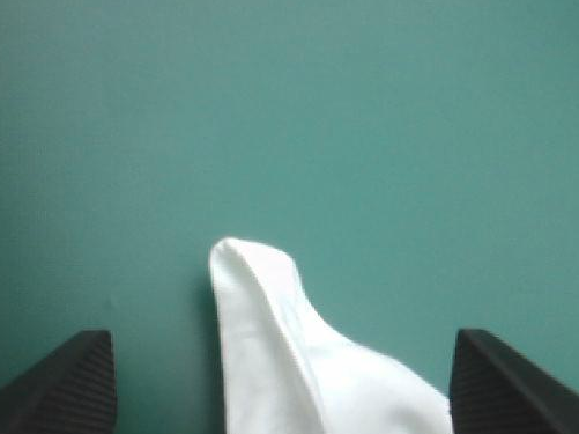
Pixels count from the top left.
### How far ahead, along the approach direction, is the white T-shirt located at (298, 421) from the gripper fingers (mm)? Answer in a sentence.
In the pointing direction, the distance still to close between the jaws and the white T-shirt located at (298, 421) is 25 mm.

### How far is the white T-shirt located at (298, 421) displaced sideways from the gripper fingers (mm)? Answer in a sentence.
In the left-right direction, the white T-shirt located at (298, 421) is displaced from the claw by 3 mm to the right.

### In the wrist cam, what up/down offset separates the end effector's pointing axis from the white T-shirt located at (298, 421) (mm)? Answer in a sentence.
Relative to where the jaws point in the wrist view, the white T-shirt located at (298, 421) is 35 mm down.

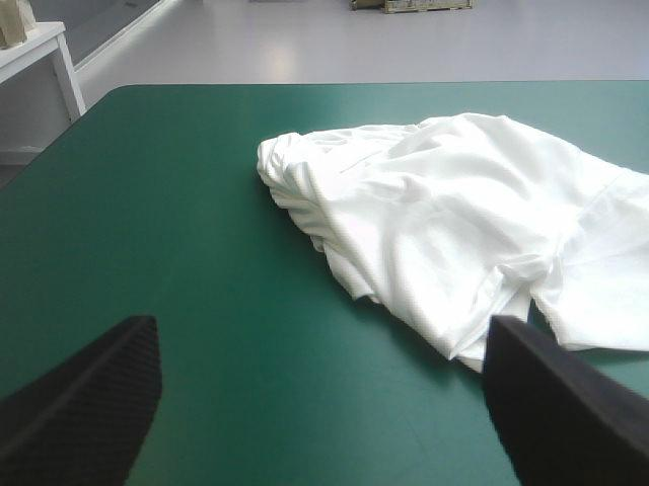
### How far ahead, along the approach direction, is the T-shirt located at (456, 218) from the gripper fingers (mm)? Answer in a sentence.
In the pointing direction, the distance still to close between the jaws and the T-shirt located at (456, 218) is 252 mm.

### How far is the T-shirt located at (456, 218) displaced sideways from the gripper fingers (mm)? Answer in a sentence.
In the left-right direction, the T-shirt located at (456, 218) is displaced from the claw by 103 mm to the right.

